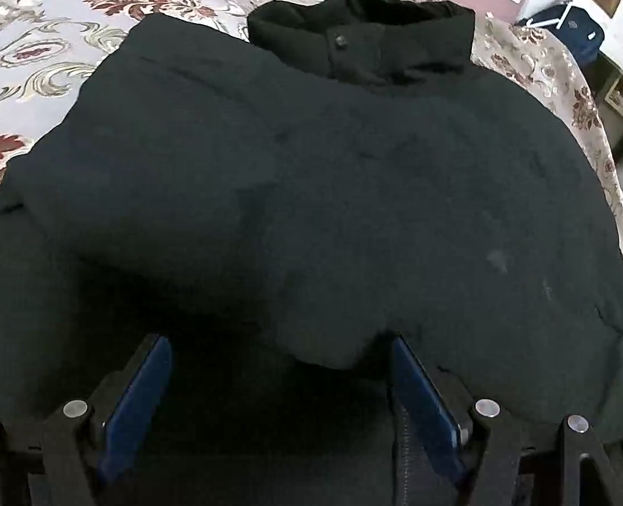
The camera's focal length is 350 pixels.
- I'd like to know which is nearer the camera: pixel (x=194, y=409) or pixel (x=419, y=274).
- pixel (x=194, y=409)
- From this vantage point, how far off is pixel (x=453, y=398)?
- 79 mm
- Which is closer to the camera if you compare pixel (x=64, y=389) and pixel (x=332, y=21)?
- pixel (x=64, y=389)
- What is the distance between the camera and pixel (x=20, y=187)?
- 120 mm
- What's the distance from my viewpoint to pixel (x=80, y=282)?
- 120 mm
